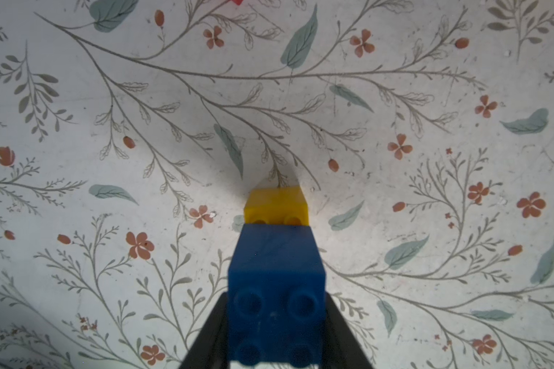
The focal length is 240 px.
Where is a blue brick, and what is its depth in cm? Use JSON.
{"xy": [276, 305], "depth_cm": 7.7}
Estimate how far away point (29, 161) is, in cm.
15.5
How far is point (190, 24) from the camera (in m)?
0.142
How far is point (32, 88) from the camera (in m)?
0.149
